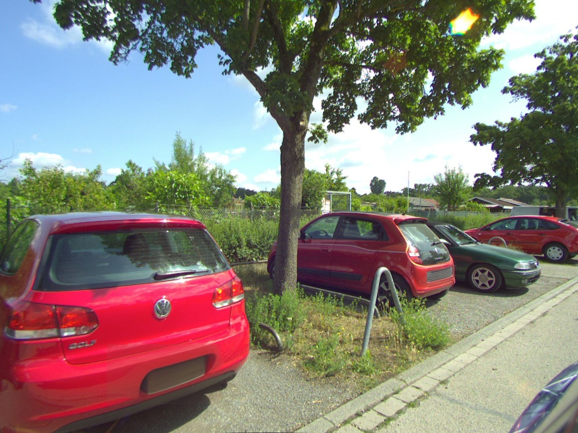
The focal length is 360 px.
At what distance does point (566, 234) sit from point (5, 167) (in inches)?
772

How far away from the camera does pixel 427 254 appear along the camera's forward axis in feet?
18.4

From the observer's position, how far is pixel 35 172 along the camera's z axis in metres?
9.92

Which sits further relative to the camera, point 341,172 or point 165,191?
point 341,172

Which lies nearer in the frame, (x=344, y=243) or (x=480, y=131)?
(x=344, y=243)

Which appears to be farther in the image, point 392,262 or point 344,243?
point 344,243

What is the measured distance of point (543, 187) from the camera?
677 inches

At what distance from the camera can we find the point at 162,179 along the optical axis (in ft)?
42.4

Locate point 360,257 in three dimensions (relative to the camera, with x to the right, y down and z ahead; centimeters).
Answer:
(118, 66, 608)

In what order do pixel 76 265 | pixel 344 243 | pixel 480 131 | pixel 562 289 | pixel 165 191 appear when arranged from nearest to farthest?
pixel 76 265 < pixel 344 243 < pixel 562 289 < pixel 165 191 < pixel 480 131

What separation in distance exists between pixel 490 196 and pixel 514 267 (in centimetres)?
3468

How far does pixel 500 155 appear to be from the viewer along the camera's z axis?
16743 mm

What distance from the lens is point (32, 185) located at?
32.1ft

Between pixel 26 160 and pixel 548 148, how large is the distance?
62.6 ft

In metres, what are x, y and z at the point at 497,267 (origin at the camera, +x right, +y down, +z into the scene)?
(4.00, 0.95, 7.20)

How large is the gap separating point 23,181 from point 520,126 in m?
20.4

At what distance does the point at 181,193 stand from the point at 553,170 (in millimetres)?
16712

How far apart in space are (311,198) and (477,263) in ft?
23.2

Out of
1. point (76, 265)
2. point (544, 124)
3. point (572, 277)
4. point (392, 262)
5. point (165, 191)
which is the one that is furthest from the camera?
point (544, 124)

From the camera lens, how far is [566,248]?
1234cm

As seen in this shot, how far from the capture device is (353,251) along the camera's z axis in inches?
245

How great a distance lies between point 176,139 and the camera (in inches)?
1291

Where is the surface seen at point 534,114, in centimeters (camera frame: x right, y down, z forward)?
(1065, -427, 1629)
